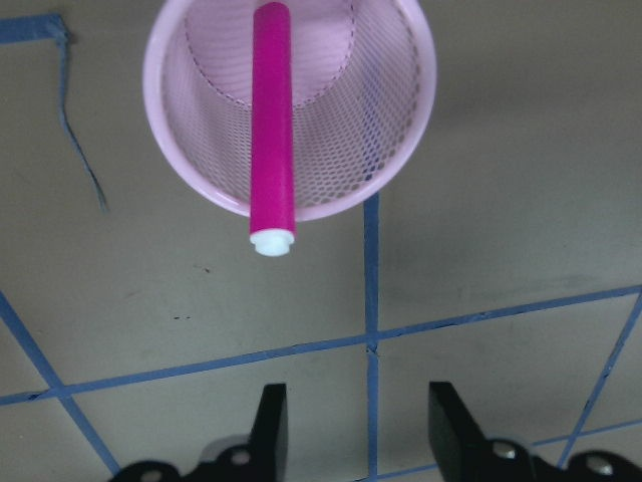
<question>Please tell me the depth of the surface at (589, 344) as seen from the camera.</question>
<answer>I'd estimate 43.0 centimetres.</answer>
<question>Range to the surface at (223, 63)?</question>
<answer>22.3 centimetres from the camera.</answer>
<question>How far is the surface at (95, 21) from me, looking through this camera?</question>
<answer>20.8 centimetres from the camera.</answer>
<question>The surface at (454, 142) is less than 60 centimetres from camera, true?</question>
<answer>Yes.</answer>
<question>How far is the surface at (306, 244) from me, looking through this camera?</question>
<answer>Looks like 30.4 centimetres.</answer>
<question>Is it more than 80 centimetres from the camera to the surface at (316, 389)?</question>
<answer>No.</answer>
